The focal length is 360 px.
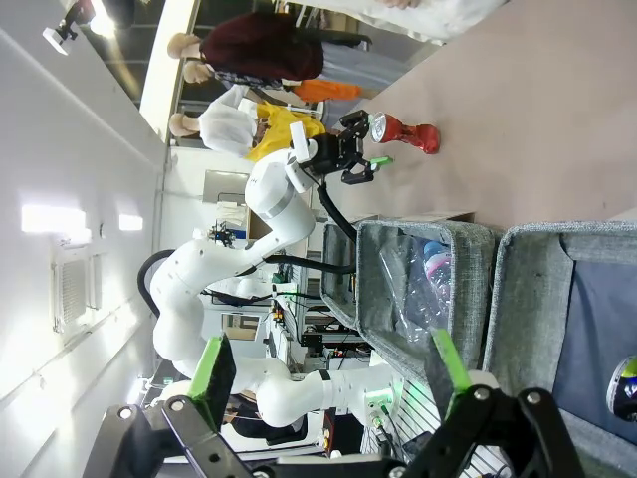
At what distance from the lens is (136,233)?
174.91 inches

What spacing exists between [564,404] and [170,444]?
38.8cm

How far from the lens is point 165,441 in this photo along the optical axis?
0.293ft

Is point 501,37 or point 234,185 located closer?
point 501,37

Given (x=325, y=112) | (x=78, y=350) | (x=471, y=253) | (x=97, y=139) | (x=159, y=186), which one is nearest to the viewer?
(x=471, y=253)

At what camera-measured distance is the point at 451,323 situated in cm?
40.0

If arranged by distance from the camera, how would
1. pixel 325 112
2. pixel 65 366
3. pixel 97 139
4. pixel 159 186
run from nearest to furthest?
pixel 65 366, pixel 97 139, pixel 325 112, pixel 159 186

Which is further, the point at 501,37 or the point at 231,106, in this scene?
the point at 231,106

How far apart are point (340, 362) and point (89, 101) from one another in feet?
10.054

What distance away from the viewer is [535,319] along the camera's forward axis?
347 mm

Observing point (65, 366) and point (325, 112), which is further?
point (325, 112)

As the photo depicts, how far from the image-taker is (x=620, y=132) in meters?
0.247

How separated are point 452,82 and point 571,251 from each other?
1.222ft

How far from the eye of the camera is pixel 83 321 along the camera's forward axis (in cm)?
268.4

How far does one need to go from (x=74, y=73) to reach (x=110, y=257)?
201.3cm

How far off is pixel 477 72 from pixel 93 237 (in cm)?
347.4

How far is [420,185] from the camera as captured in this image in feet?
2.154

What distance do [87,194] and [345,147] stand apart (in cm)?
305.7

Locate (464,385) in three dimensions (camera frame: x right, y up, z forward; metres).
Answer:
(0.045, -0.043, 0.099)

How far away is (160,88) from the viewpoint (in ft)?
17.213

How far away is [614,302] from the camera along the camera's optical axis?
25.5cm

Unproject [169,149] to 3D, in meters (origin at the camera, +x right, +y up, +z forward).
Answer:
(-2.667, 1.715, 5.882)

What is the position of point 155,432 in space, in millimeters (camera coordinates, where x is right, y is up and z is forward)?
(-48, -55, 89)
